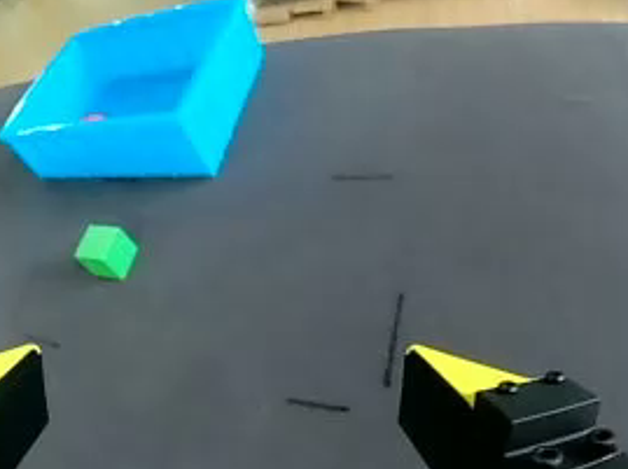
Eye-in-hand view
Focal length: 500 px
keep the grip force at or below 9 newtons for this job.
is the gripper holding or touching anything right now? no, the gripper is open and isn't holding anything.
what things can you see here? there's a blue box with something pink in it, a green cube, a dark surface with black marks, and the black and yellow gripper fingers.
For the green cube at (103, 253) and pixel (437, 316), which is farther from the camera? green cube at (103, 253)
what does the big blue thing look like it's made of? it looks like it's made of plastic.
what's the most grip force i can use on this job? you can use up to 9 newtons.
Could you estimate how far the box at (145, 129) is from the camera in millimetres? Digits only. 350
